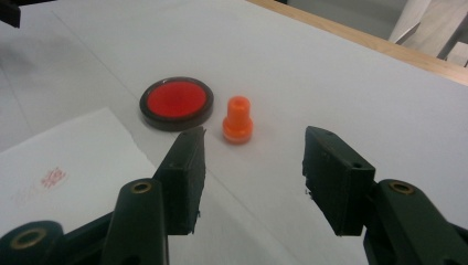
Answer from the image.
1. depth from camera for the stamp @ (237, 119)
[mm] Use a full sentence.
The depth of the stamp @ (237, 119) is 192 millimeters.
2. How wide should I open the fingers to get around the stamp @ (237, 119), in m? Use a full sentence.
Width-wise, the stamp @ (237, 119) comes in at 0.024 meters.
